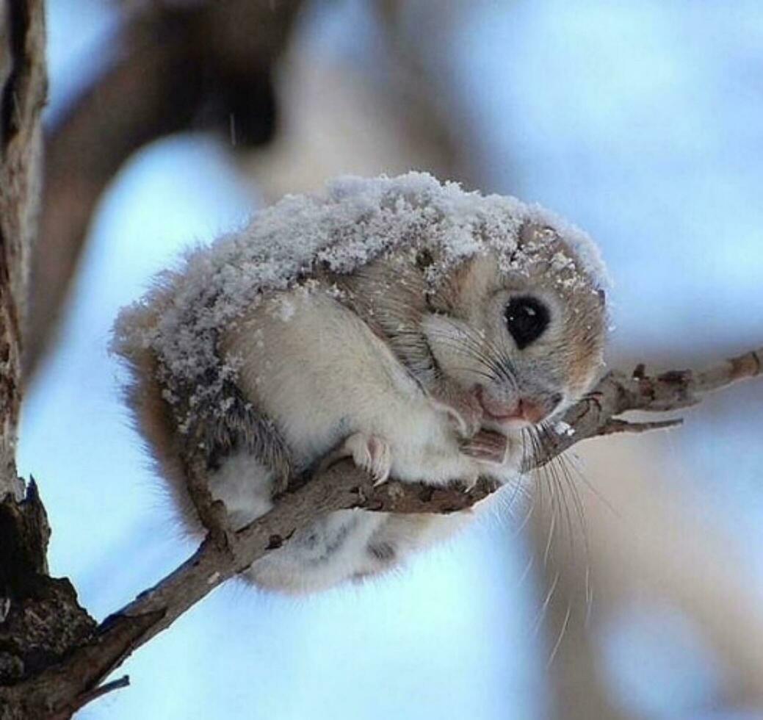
<question>How wide is the flying squirrel, so I know how far to open the claw?</question>
<answer>Roughly 8.9 centimeters.</answer>
<question>Give me the range from the camera to the flying squirrel.</question>
<answer>Roughly 54.0 centimeters.</answer>
